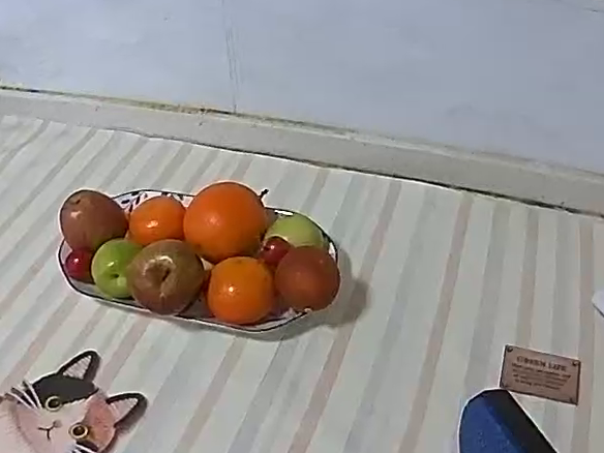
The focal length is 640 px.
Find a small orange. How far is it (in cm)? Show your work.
Location: (239, 285)
Edge pixels: (206, 291), (274, 291)
Span in pixels = 274 - 206 = 68 px
Physical span ≈ 5.8 cm
Depth = focal length × physical span / span in pixels = 640 × 5.8 / 68 = 54.6 cm
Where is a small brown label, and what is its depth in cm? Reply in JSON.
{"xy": [525, 373], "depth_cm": 49.2}
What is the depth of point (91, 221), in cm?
60.5
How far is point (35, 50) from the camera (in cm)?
82.1
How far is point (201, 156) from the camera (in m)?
0.776
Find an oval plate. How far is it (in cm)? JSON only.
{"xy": [192, 318], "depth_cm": 55.5}
